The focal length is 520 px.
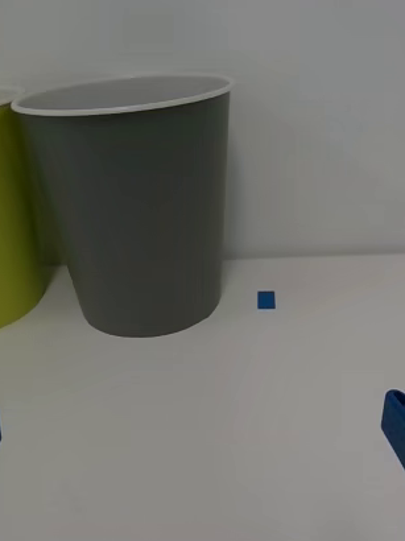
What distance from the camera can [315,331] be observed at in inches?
20.31

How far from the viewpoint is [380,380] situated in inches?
17.60

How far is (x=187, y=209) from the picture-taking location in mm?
469

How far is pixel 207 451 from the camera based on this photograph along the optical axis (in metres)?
0.388

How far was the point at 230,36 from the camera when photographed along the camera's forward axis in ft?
1.819

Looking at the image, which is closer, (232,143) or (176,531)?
(176,531)

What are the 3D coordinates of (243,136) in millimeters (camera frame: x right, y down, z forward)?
(47, -156, 605)

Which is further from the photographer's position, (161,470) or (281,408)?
(281,408)

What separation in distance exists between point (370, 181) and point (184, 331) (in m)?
0.291

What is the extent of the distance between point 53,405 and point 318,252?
0.383 m

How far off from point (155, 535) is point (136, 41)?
0.482 metres

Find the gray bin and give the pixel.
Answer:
(136,215)

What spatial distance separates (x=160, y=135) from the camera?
41.4cm

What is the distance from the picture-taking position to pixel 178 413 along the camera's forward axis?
425 mm

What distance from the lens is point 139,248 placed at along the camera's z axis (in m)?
0.472

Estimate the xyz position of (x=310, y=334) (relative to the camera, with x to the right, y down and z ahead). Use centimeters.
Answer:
(10.6, 6.3, 51.4)

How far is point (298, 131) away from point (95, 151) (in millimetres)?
277

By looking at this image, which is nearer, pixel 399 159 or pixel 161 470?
pixel 161 470
